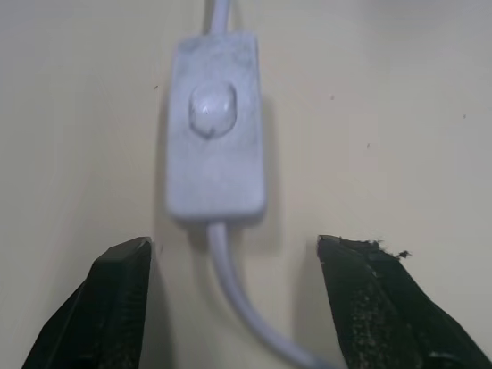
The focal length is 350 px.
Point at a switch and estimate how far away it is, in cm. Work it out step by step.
Location: (215, 129)
Endpoints: (188, 109), (236, 109)
Apparent span = 236 - 188 = 48 px
Real span ≈ 1.3 cm
Distance = focal length · real span / apparent span = 350 · 1.3 / 48 = 9.5 cm
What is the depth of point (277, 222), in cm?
10.7
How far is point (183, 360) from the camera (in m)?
0.097
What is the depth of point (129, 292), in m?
0.077
